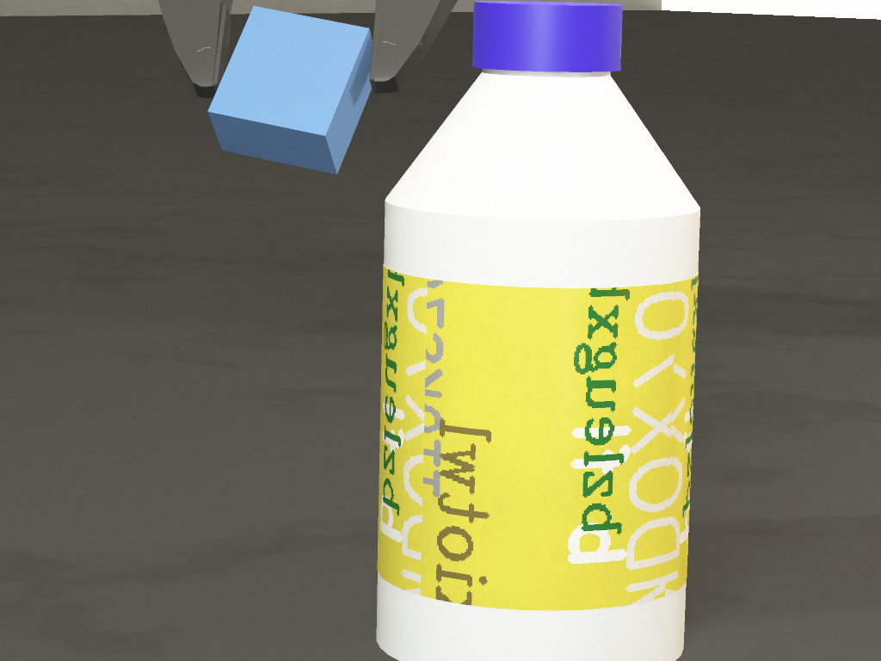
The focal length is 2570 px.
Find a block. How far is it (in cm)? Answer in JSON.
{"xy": [293, 89], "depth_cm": 61.7}
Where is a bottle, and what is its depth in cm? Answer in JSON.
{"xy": [538, 362], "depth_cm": 49.5}
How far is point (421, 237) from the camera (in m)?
0.503
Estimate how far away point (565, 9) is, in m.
0.502
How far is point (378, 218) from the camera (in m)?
1.350
